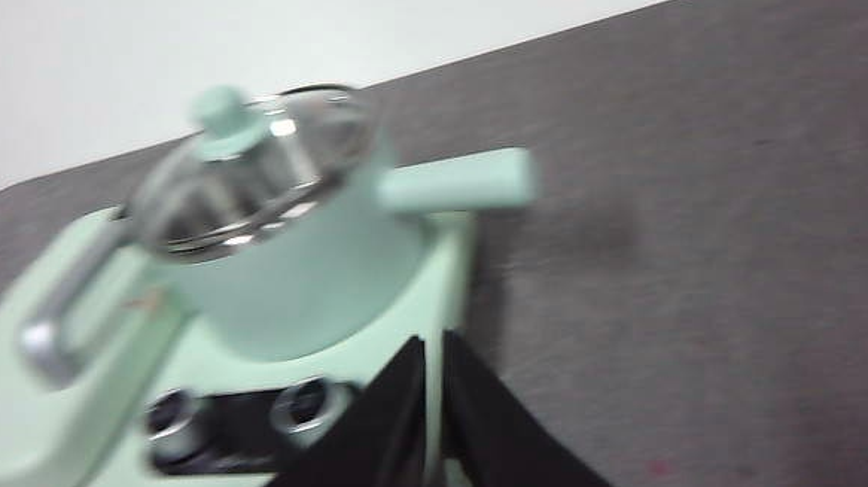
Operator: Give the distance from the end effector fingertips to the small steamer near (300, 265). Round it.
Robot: ~24 cm
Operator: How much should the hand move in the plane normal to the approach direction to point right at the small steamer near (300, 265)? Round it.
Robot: 7 cm left, 9 cm down
